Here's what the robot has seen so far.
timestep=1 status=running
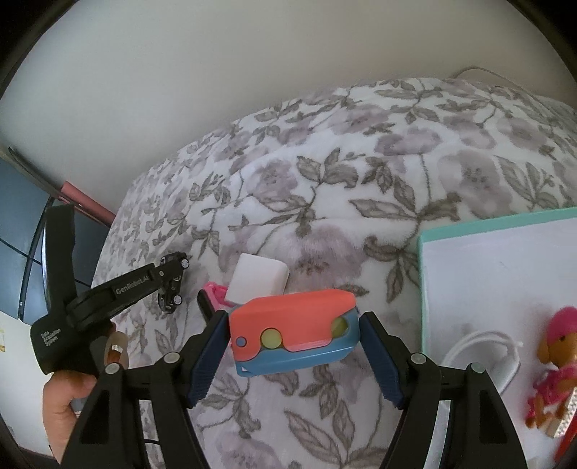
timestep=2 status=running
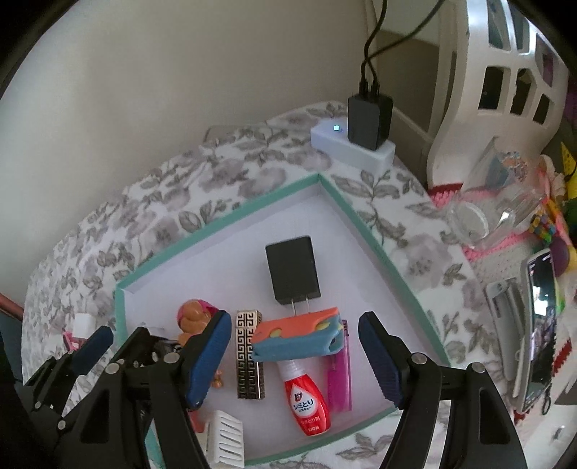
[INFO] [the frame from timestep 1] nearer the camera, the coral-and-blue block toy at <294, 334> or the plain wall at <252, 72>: the coral-and-blue block toy
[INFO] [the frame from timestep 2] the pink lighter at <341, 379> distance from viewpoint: 0.154 meters
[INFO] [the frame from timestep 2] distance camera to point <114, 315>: 0.236 meters
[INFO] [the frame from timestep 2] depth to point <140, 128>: 0.318 meters
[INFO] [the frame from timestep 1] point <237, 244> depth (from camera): 0.226 meters
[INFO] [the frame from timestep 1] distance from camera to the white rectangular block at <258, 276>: 0.168 meters
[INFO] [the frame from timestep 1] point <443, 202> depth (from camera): 0.147 meters
